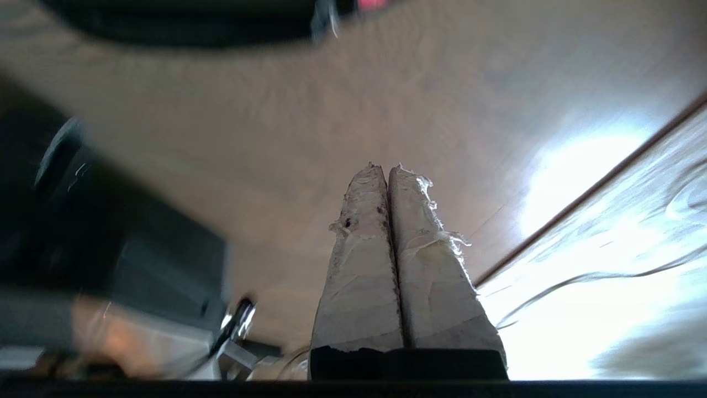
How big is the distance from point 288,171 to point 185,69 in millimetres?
191

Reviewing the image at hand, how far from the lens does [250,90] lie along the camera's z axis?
1.443ft

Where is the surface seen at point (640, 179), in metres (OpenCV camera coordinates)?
(0.518, -0.043, 0.641)

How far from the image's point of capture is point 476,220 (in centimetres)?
67.0

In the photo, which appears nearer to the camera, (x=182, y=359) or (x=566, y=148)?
(x=182, y=359)

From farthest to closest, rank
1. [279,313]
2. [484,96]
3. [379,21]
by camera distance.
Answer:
1. [279,313]
2. [484,96]
3. [379,21]

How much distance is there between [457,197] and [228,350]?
42.2 centimetres

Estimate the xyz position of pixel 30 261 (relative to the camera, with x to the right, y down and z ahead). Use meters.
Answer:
(-0.270, 0.048, 0.295)

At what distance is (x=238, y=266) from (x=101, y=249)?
15.42 inches

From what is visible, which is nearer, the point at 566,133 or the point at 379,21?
the point at 379,21

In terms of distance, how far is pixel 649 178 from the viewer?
2.089ft

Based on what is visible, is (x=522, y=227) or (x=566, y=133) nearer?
(x=566, y=133)

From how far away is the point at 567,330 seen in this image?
1117mm

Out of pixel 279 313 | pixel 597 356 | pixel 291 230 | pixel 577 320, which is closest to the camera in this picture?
pixel 291 230

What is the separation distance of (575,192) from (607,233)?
7.39 inches

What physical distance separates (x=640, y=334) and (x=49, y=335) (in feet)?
5.026

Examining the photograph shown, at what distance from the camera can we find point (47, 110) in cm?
42.9

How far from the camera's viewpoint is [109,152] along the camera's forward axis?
0.481m

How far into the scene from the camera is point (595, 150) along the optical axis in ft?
1.886

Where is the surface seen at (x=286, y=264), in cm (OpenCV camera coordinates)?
(-13.5, 12.2, 71.1)

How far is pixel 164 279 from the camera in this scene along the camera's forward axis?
360 millimetres

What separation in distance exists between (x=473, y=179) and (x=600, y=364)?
1.284 metres

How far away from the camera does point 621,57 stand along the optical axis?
1.519ft
